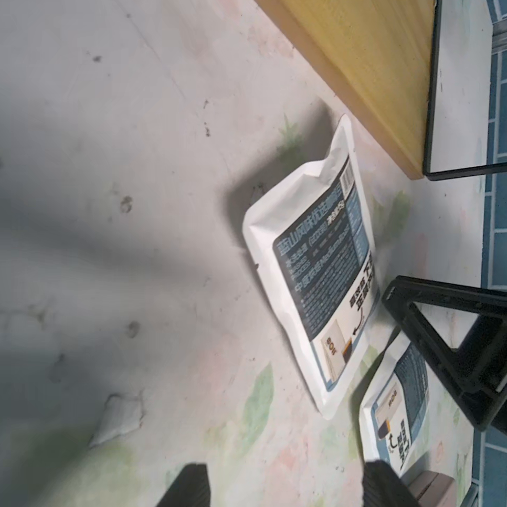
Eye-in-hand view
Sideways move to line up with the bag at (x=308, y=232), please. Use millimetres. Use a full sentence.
The off-center distance of the bag at (x=308, y=232) from the gripper centerline is 10 mm right.
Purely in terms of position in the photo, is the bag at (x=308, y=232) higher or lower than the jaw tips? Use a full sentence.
The bag at (x=308, y=232) is higher in the photo.
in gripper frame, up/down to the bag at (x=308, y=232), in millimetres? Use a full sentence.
In the end effector frame, the vertical misalignment between the approach axis and the bag at (x=308, y=232) is 30 mm up.
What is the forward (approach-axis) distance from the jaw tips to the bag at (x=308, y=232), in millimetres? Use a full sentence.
The bag at (x=308, y=232) lies ahead of the gripper tips, along the gripper axis, by 82 mm.
